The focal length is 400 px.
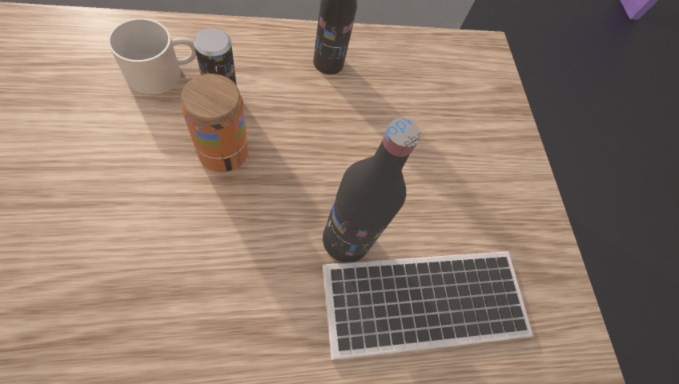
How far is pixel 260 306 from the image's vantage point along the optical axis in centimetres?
55.6

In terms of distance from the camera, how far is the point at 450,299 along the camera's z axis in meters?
0.583

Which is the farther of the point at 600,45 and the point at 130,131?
the point at 600,45

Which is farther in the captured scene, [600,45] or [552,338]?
[600,45]

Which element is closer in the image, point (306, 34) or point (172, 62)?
point (172, 62)

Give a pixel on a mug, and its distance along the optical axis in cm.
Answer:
(146, 46), 68.6 cm

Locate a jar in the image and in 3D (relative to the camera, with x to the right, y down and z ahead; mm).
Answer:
[215,122], at (-159, -90, 510)

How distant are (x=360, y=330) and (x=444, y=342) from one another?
4.81 inches

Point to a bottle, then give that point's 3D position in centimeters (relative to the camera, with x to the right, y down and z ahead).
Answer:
(370, 194), at (3.2, 0.3, 41.3)

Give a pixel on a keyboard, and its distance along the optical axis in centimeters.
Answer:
(422,303), 57.5 centimeters

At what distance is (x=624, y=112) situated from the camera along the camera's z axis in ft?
5.567

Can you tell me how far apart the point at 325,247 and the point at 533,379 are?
0.355 meters

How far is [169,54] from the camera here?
0.632 metres

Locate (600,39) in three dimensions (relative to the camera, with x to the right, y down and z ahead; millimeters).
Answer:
(1240, -724, 1878)

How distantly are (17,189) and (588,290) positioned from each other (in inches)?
34.93

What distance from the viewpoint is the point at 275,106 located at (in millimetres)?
700

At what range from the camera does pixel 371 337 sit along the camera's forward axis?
0.544 metres

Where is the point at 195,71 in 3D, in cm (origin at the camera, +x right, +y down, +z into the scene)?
(-25.6, -21.5, 70.6)

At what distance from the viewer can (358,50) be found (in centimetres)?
78.6

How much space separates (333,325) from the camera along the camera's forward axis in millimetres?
546

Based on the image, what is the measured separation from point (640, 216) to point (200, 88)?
64.42 inches
